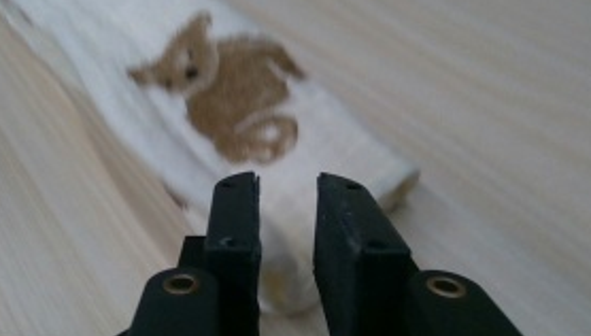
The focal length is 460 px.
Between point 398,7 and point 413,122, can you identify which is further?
point 398,7

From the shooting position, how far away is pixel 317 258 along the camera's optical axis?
94 millimetres

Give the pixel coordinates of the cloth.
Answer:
(215, 81)

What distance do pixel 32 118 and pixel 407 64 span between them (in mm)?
153

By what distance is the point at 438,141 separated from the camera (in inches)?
6.62

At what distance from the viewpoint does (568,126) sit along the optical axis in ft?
0.56

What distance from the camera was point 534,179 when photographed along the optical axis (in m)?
0.16

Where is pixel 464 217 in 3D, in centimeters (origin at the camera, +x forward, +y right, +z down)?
(15.2, 5.2, 1.6)

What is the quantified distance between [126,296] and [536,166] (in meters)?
0.14

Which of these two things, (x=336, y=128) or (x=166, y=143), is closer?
(x=336, y=128)

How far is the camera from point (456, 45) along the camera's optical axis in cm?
19.4

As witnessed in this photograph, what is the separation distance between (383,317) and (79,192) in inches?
4.94

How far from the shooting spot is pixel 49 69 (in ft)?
0.64

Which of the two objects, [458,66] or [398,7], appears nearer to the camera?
[458,66]

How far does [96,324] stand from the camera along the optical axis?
0.436 ft

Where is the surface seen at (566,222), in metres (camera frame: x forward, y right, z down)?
(0.150, 0.082, 0.017)

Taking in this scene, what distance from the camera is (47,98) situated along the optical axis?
185 mm

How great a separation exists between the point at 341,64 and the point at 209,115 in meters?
0.06
